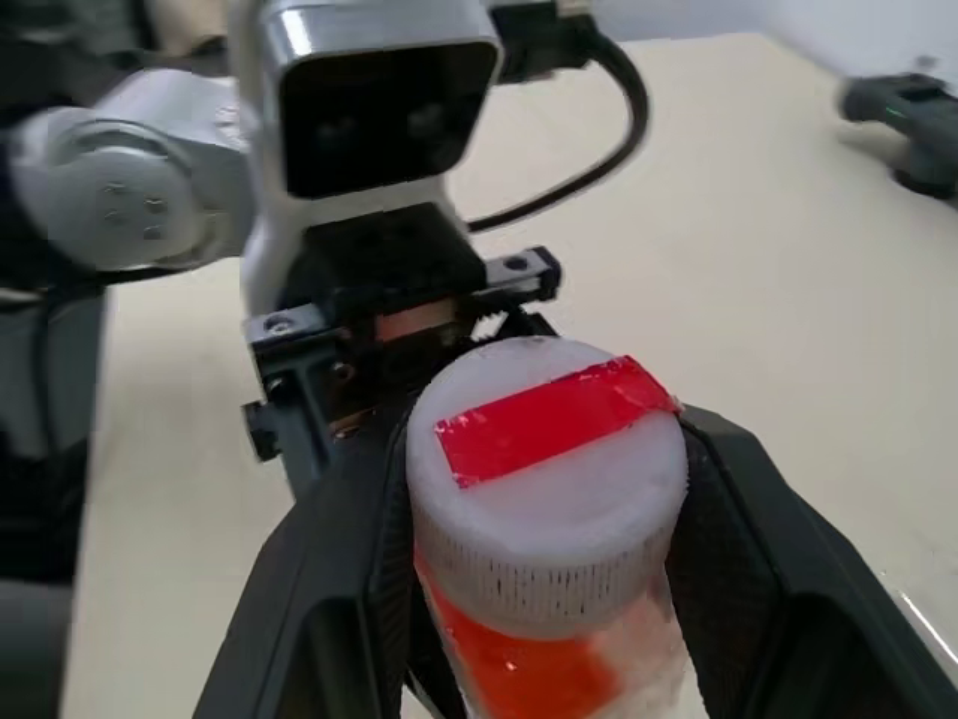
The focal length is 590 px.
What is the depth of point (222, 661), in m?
0.058
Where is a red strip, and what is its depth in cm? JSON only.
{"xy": [544, 436], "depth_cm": 7.7}
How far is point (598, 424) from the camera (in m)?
0.078
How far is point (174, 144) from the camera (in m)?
0.199
